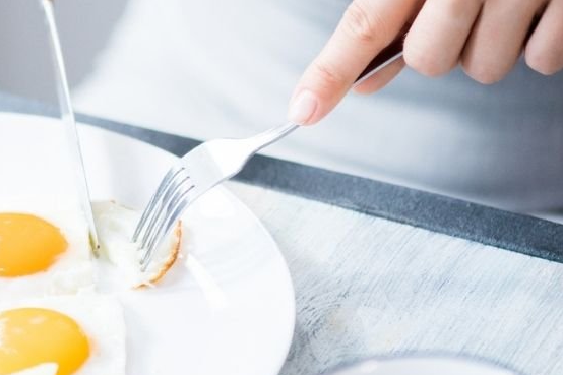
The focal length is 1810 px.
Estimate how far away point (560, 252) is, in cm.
62.2
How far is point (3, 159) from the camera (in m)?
0.662
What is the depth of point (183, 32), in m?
0.880
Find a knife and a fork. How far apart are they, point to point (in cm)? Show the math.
Knife: pixel (59, 61), depth ≈ 64.4 cm
Fork: pixel (217, 169), depth ≈ 61.0 cm
Offset across the image ≈ 6.6 cm
Depth offset = 64.4 - 61.0 = 3.4 cm
Straight-line distance = √(offset across the image² + depth offset²) = √(6.6² + 3.4²) = 7.4 cm
